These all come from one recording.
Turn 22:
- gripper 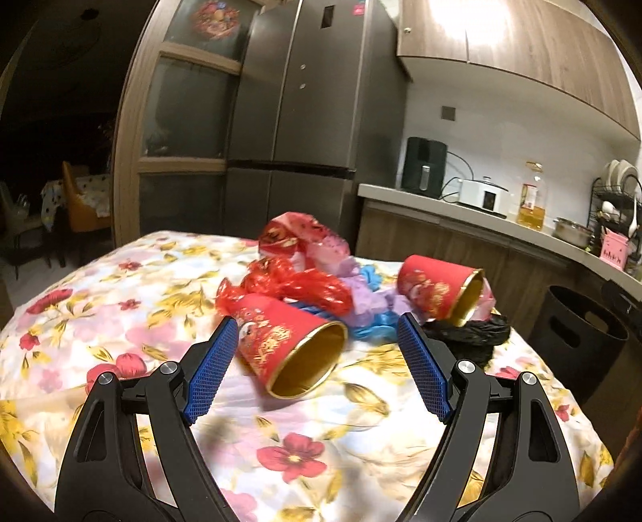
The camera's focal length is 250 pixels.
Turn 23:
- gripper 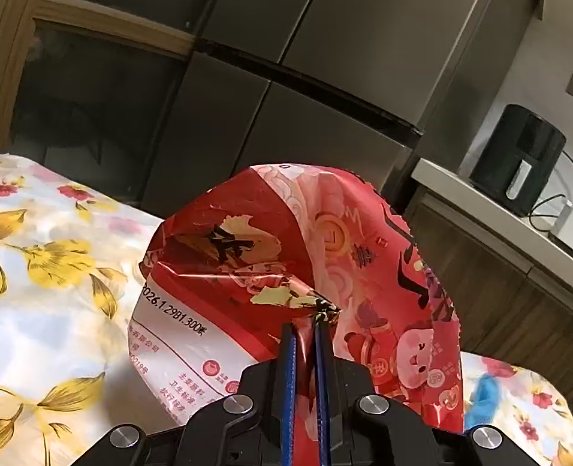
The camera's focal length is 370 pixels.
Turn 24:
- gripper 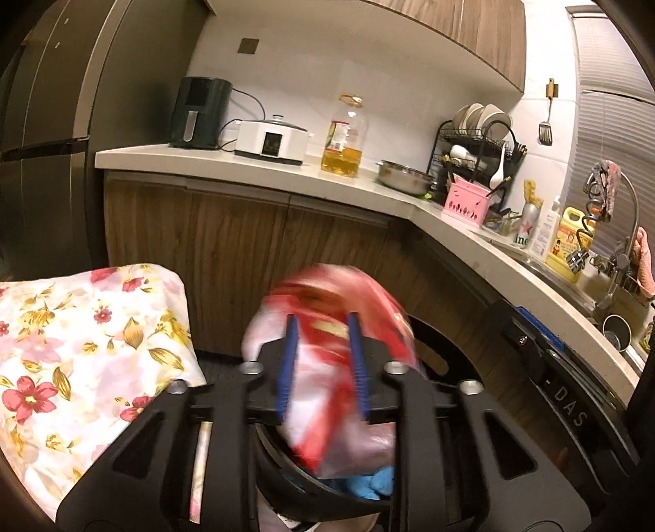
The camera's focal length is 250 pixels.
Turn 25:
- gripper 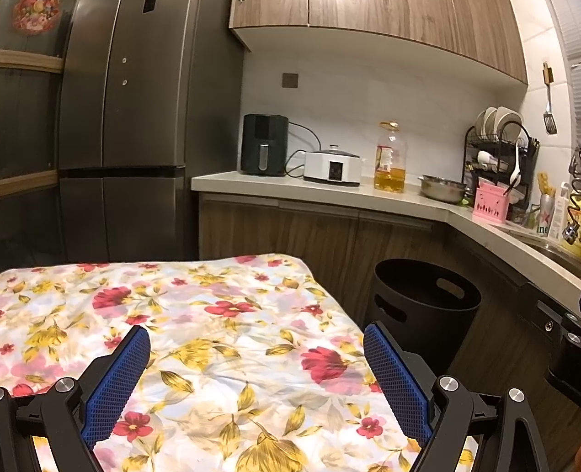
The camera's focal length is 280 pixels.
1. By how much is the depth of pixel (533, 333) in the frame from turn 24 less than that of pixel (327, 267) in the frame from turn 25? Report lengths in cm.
95.5 centimeters
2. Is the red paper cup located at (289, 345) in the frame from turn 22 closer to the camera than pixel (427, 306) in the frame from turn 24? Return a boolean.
true
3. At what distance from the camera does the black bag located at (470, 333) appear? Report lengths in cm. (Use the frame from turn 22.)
about 17.9 centimeters
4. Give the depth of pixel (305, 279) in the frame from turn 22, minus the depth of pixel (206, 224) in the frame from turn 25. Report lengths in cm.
-81.6 centimeters
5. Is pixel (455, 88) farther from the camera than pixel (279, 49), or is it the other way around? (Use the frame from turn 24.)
pixel (455, 88)
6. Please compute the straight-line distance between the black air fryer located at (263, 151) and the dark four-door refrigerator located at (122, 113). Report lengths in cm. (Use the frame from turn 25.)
about 64.0 centimeters
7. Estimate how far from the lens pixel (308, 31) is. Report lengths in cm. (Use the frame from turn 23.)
about 73.8 centimeters
